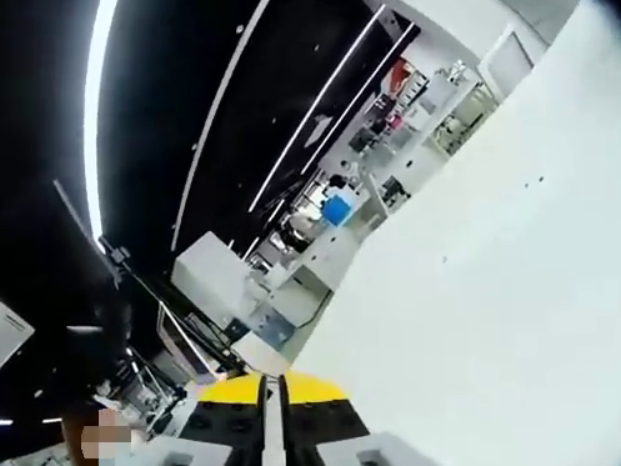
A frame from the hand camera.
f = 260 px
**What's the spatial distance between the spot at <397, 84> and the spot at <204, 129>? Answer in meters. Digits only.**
3.87

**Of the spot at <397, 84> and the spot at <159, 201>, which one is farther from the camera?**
spot at <397, 84>

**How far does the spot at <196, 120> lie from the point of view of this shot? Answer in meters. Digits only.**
2.55

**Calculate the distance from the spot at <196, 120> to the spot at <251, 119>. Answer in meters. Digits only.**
1.12

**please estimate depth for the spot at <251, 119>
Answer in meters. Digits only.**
3.52

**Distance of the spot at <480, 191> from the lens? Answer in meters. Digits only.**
0.46

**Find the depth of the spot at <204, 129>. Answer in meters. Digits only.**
2.73

